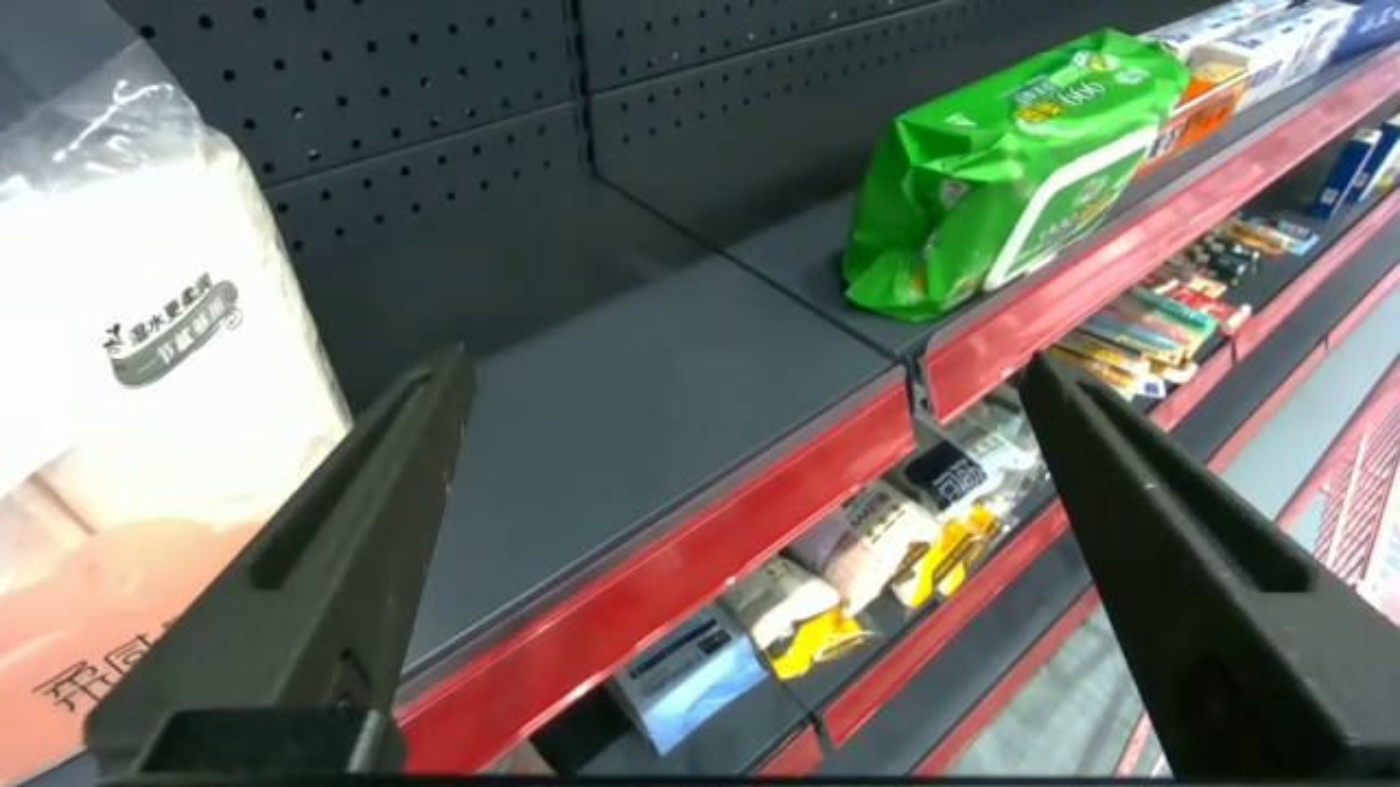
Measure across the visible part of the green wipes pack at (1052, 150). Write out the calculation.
Real size ~ 20.9 cm
Opposite edges: (843, 251), (1186, 87)
Size in the image = sqrt((1186 - 843)**2 + (251 - 87)**2) = 380 px
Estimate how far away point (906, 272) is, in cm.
37.9
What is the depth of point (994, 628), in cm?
110.7
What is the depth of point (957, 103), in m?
0.36
